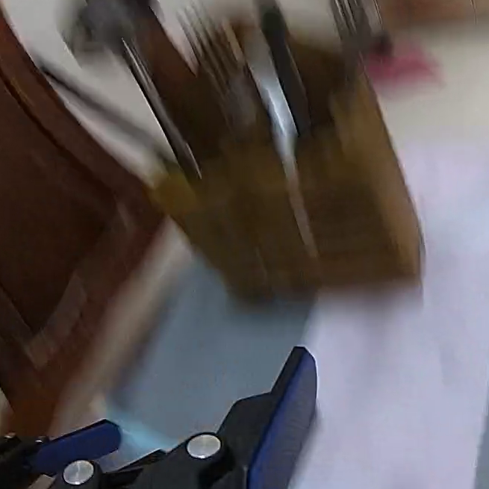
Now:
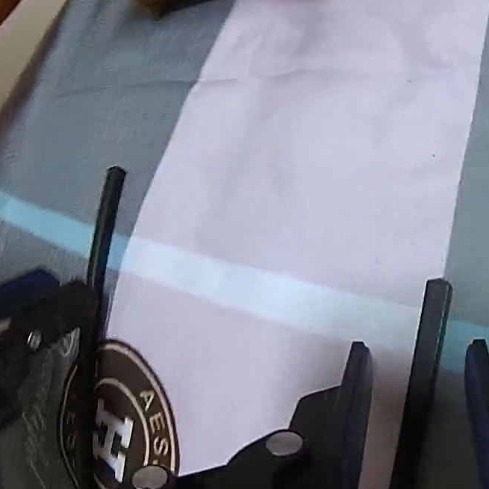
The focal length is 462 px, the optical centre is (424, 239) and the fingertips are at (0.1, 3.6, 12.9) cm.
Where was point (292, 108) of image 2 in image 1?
[365, 393]
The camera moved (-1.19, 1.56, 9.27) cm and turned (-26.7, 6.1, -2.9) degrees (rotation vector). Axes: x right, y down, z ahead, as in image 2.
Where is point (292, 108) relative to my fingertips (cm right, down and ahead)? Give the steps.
Match in image 1: (365, 393)
Lens distortion: too large to triangulate
Depth: about 16.4 cm
Right of the camera: about -5.0 cm
Down from the camera: about -4.9 cm
From the fingertips = (right, down, depth) - fingertips = (-5.0, -4.9, 16.4) - (0.1, 3.6, 12.9) = (-5.1, -8.5, 3.5) cm
Would the fingertips close on that exact spot? no
